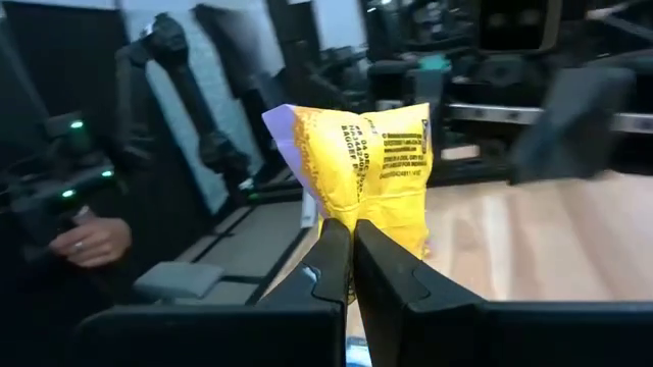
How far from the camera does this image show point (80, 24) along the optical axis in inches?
63.47

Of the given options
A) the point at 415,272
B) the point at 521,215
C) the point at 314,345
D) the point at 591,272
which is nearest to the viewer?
the point at 314,345

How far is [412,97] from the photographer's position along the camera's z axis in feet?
0.74

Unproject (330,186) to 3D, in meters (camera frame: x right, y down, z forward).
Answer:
(0.002, 0.001, 0.103)

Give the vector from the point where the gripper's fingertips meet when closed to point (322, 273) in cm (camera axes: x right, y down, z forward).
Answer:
(-1.1, 0.1, -4.0)

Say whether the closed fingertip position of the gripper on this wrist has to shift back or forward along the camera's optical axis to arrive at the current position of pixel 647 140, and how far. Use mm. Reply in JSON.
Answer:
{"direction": "forward", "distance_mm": 66}

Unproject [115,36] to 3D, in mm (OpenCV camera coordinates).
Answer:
(-1102, -771, 1743)

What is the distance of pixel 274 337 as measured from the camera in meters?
0.04

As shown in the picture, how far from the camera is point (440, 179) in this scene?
1.924 ft

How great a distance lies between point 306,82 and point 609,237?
469mm

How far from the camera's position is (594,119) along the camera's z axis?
16.5 centimetres

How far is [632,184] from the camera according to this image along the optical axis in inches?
17.65

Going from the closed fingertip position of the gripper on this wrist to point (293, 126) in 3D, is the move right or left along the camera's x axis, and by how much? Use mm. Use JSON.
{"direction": "left", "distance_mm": 20}

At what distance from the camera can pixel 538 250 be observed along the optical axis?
1.253ft

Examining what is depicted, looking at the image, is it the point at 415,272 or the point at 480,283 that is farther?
the point at 480,283

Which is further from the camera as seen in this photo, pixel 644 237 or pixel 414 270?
pixel 644 237

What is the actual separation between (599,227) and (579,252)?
0.185 ft

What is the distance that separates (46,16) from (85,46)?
0.564 ft

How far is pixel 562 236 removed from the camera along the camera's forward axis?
1.286 feet

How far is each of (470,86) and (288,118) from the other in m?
0.16

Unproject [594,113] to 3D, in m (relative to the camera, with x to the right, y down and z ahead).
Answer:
(0.134, -0.034, 0.163)

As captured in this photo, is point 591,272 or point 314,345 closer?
point 314,345

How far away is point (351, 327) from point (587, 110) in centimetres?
28.9

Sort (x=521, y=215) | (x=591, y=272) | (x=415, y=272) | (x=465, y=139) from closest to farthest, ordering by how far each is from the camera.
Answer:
(x=415, y=272)
(x=465, y=139)
(x=591, y=272)
(x=521, y=215)

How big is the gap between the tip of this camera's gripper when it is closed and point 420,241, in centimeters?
2.7

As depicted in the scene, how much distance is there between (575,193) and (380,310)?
1.707 feet

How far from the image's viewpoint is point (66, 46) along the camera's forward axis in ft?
5.15
